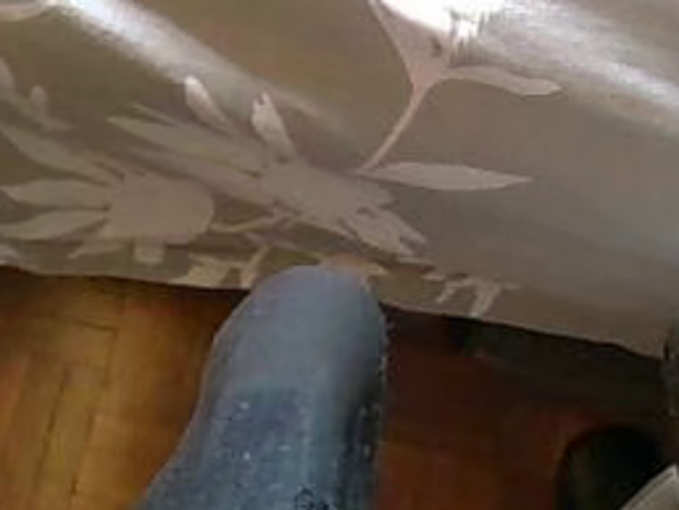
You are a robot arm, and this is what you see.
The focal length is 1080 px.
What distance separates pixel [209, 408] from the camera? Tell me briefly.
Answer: Somewhere near 7.8 centimetres.
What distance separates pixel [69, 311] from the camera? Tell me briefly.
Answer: Somewhere near 74.7 centimetres.
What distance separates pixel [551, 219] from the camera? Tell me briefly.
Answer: Somewhere near 28.4 centimetres.
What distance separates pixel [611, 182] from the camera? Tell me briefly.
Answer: Somewhere near 26.5 centimetres.
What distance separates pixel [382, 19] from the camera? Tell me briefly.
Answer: Somewhere near 25.6 centimetres.
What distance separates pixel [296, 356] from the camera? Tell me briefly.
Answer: Somewhere near 8.2 centimetres.
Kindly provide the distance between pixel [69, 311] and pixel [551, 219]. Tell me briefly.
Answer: Best guess: 52.2 centimetres.
